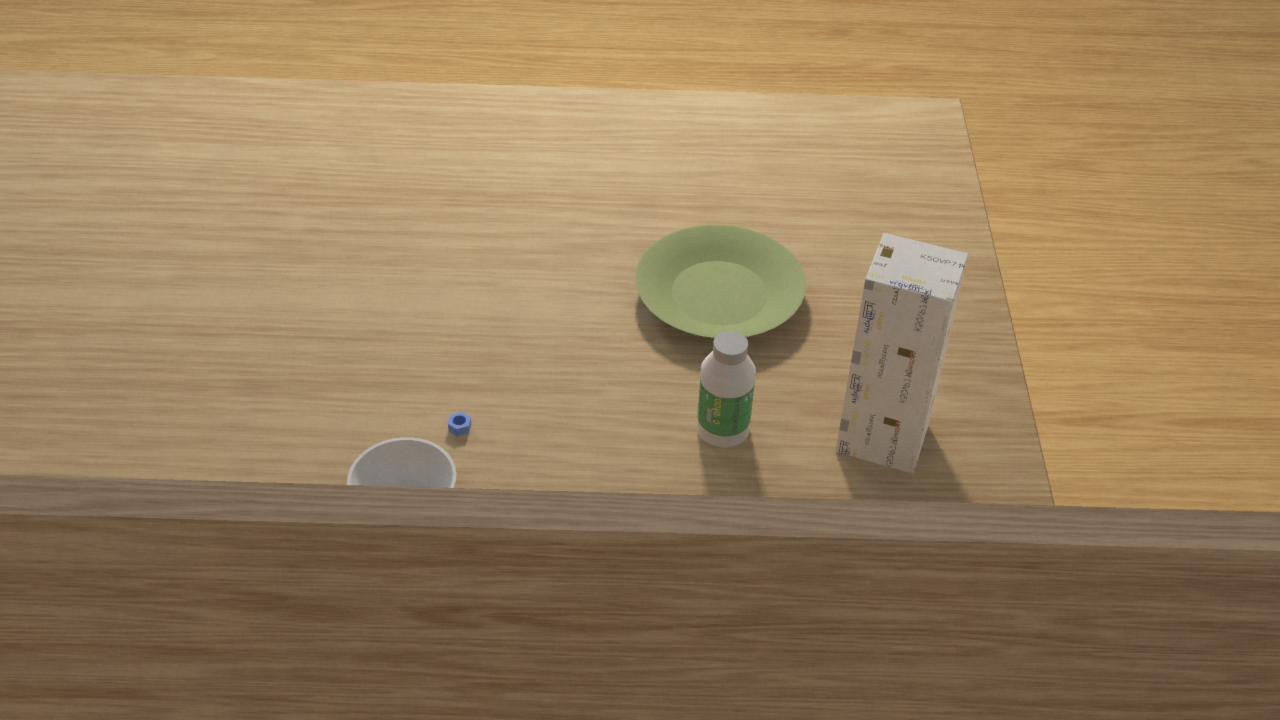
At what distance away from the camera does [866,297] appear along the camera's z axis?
3.989ft

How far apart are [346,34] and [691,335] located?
1739mm

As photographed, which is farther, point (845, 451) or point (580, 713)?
point (845, 451)

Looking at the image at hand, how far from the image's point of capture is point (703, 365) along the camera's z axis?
131.5 cm

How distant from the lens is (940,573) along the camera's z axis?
0.602m

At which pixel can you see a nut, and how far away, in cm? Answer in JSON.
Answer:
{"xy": [459, 419], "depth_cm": 136.4}

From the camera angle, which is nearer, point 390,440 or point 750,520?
point 750,520

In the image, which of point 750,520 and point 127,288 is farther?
point 127,288

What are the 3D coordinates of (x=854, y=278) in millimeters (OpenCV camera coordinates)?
(220, -84, 1522)

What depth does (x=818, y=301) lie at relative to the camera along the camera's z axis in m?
1.496

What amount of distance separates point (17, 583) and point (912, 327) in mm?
781

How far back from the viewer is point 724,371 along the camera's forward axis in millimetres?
1295

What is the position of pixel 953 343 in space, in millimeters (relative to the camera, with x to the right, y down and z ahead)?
(308, -16, 1457)

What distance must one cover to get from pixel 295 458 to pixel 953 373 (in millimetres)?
623

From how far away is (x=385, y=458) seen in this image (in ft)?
4.288

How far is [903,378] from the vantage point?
126.1 cm

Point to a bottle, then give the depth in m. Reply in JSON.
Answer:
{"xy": [726, 391], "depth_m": 1.301}

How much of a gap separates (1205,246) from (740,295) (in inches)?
53.92

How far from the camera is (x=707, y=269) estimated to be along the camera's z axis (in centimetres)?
152.1
